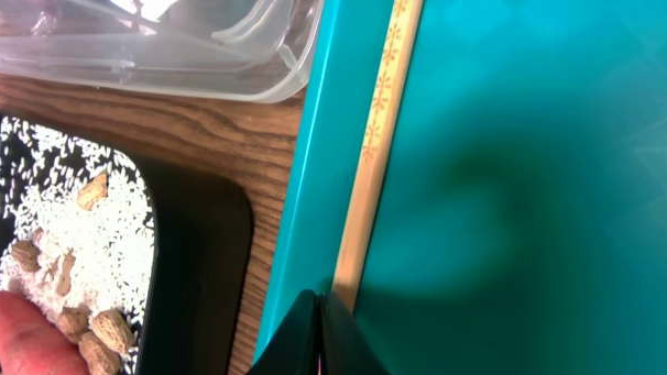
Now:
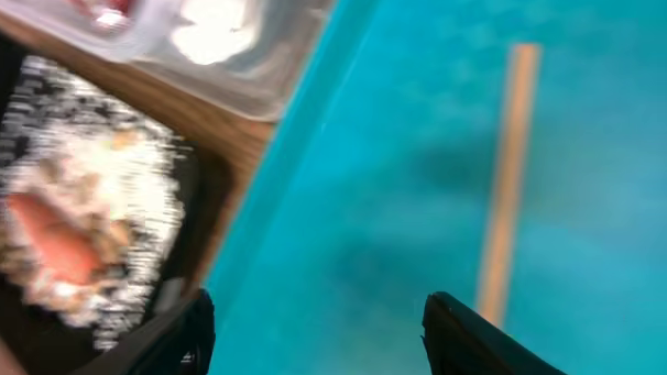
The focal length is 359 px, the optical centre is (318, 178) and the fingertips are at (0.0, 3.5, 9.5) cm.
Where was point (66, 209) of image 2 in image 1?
[48, 305]
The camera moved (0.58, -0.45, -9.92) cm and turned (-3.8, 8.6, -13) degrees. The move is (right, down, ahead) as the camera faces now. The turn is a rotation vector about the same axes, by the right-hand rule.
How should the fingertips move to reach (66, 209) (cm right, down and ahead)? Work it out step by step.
Match in image 1: (48, 305)
Lens distortion: small
With the camera's turn undone = (48, 305) rotated by (3.8, -8.6, 13) degrees = (-65, 217)
Parallax in x = -65 - 66 = -131 px
Pixels from centre = -65 - 318 = -383 px
Depth = (focal length · move right - pixels from centre · move ahead) / parallax = (359 · 0.58 - (-383) · (-9.92)) / (-131) = (208.22 - 3799.36) / (-131) = -3591.14 / (-131) = 27.4 cm
Right of the camera ≈ -19.5 cm
Down from the camera ≈ 2.4 cm
Offset = (right, down, depth) - fingertips = (-19.5, 2.4, 27.4) - (0.0, 3.5, 9.5) = (-19.5, -1.1, 17.9) cm
Is that point where the fingertips would close? no
